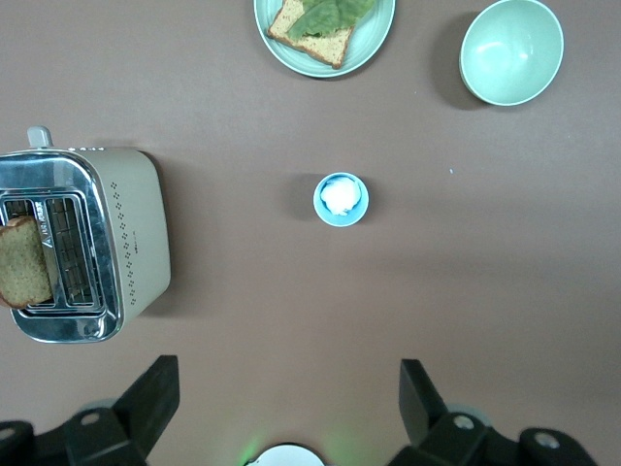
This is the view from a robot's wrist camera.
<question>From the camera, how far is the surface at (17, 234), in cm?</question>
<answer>approx. 44.6 centimetres</answer>
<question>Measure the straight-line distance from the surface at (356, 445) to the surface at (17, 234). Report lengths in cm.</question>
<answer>approx. 65.7 centimetres</answer>
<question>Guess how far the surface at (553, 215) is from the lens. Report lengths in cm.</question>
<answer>approx. 60.5 centimetres</answer>
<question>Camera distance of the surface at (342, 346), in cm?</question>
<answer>approx. 67.4 centimetres</answer>
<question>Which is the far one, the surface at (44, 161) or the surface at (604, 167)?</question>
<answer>the surface at (604, 167)</answer>
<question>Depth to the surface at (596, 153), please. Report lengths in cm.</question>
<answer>approx. 58.0 centimetres</answer>
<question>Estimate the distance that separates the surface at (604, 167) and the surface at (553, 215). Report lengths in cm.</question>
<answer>approx. 10.2 centimetres</answer>
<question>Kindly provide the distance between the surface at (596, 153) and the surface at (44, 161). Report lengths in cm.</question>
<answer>approx. 77.3 centimetres</answer>
